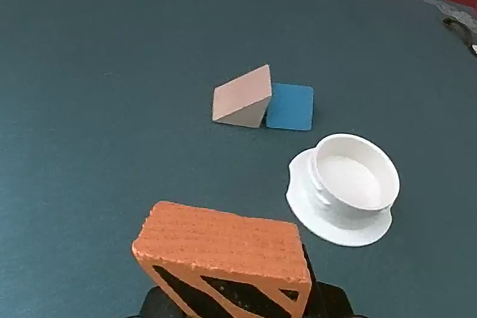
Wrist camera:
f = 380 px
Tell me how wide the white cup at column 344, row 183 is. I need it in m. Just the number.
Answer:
0.057
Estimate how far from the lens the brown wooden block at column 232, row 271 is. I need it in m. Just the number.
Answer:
0.079
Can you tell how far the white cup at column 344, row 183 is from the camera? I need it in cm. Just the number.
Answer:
19.1
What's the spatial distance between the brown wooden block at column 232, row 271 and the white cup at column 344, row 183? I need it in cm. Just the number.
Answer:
12.3
